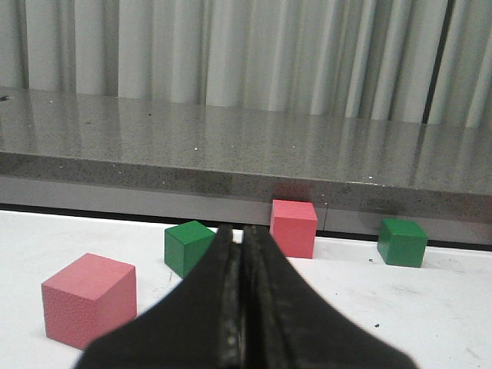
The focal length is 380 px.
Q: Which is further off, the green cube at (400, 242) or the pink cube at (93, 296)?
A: The green cube is farther.
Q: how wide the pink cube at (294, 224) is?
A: 61 mm
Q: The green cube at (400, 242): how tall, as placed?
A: It stands 48 mm high.
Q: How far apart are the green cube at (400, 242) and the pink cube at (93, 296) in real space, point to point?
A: Roughly 389 mm in a straight line.
